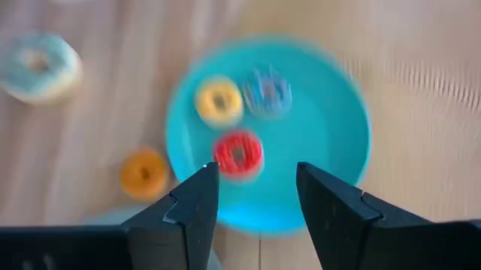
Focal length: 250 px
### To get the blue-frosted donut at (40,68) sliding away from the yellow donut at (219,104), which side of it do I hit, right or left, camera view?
right

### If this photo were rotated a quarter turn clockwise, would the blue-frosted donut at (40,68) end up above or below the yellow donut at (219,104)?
above

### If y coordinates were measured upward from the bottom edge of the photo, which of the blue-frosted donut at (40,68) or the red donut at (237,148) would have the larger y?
the blue-frosted donut

